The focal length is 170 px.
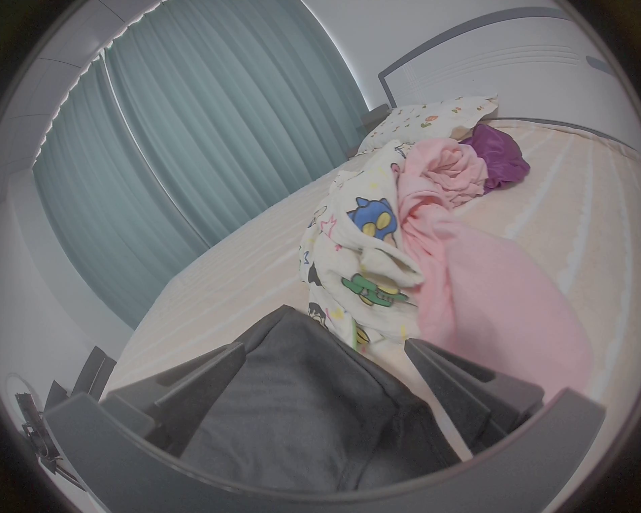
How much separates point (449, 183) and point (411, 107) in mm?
933

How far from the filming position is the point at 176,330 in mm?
328

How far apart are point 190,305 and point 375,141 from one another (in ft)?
3.405

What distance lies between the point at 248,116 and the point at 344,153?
803mm

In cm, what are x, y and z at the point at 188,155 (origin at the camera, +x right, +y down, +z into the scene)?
(-96.2, -73.6, 96.9)

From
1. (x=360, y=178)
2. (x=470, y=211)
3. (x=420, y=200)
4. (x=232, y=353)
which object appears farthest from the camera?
(x=470, y=211)

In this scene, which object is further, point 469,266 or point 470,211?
point 470,211

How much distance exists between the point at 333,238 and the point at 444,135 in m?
0.588

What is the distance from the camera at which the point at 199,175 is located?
3.482ft

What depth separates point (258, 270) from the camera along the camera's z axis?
1.132 feet

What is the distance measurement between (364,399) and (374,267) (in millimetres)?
83

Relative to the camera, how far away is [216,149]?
3.337 feet

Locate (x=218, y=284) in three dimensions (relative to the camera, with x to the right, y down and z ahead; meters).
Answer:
(-0.263, 0.073, 0.408)

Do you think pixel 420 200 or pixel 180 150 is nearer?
pixel 420 200

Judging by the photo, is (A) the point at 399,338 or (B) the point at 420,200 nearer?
(A) the point at 399,338

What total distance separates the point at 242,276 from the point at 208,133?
1.257m

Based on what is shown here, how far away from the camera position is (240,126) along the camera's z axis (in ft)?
3.268

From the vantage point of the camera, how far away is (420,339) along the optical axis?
94 millimetres

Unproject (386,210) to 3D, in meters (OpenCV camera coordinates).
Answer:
(0.050, -0.035, 0.126)

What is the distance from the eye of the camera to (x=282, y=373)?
0.118 meters

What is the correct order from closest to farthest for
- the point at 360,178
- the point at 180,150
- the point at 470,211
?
the point at 360,178, the point at 470,211, the point at 180,150

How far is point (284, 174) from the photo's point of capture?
1.237m

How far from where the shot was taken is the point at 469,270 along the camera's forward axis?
0.258 ft
